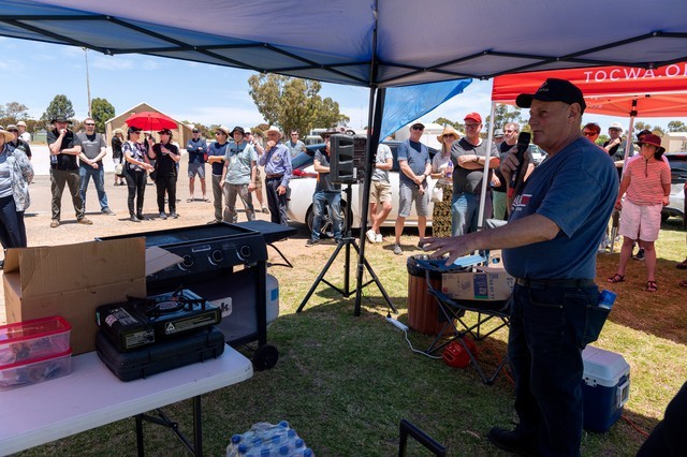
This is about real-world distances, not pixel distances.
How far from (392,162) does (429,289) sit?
4256 mm

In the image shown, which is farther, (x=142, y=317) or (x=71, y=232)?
(x=71, y=232)

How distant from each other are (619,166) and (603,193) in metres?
7.49

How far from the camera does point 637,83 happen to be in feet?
16.8

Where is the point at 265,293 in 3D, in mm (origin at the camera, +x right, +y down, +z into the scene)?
(-609, 508, 3445)

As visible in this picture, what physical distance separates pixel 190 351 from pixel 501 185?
579 centimetres

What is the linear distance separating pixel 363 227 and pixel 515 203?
2.27 metres

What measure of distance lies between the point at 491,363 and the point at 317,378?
4.80ft

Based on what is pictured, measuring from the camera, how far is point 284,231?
11.6 feet

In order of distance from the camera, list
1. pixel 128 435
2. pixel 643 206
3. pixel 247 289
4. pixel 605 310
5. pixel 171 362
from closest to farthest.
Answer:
pixel 171 362 → pixel 605 310 → pixel 128 435 → pixel 247 289 → pixel 643 206

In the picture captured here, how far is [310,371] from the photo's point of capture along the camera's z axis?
3.41 m

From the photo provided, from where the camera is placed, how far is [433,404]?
3025mm

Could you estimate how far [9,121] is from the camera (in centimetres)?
4672

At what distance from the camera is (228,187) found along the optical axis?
7801 mm

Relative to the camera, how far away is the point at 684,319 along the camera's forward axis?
184 inches

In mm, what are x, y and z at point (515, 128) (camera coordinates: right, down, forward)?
(3045, -1774, 7781)

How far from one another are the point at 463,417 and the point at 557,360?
3.32ft

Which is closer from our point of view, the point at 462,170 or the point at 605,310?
the point at 605,310

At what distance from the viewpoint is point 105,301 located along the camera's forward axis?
6.08ft

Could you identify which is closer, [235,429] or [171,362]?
[171,362]

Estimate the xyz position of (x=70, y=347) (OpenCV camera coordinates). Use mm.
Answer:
(-1068, 464, 1722)

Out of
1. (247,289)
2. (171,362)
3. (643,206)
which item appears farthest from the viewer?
(643,206)

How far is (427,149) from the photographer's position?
7.12 metres
